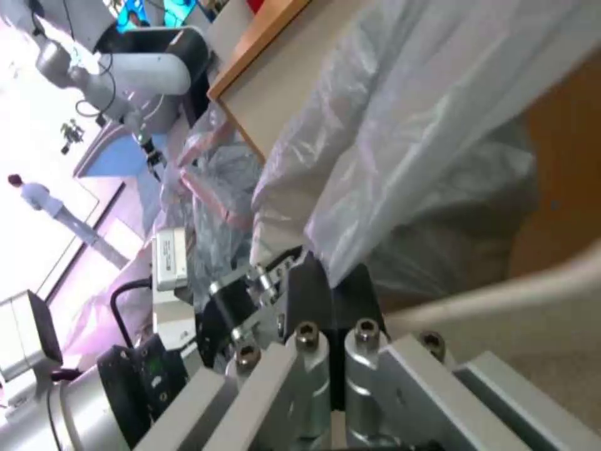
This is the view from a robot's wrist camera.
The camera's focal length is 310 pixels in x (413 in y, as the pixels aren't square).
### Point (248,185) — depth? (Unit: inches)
38.9

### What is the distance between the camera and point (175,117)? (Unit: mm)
3748

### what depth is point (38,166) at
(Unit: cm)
356.4

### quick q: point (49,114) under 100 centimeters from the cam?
Nope.

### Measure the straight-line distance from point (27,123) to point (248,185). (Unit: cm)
394.8

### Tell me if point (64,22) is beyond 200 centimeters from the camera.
Nope.

